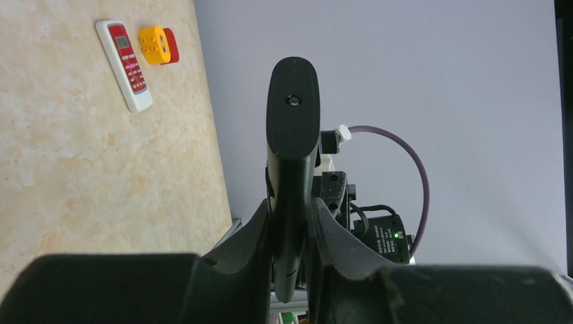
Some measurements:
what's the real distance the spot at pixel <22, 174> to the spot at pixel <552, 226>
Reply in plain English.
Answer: That's roughly 1.164 metres.
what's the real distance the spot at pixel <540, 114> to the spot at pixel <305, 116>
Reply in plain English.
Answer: That's roughly 0.999 metres.
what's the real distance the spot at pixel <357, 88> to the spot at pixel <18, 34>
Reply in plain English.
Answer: That's roughly 0.714 metres.
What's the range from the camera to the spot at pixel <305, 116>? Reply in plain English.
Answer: The spot at pixel <305, 116> sits about 0.079 metres away.
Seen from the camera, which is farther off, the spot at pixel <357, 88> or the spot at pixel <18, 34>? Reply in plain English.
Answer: The spot at pixel <357, 88> is deeper.
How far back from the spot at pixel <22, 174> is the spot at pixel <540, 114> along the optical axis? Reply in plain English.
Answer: Estimated 0.495 metres.
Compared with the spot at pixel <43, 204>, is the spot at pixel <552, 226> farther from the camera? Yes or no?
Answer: yes
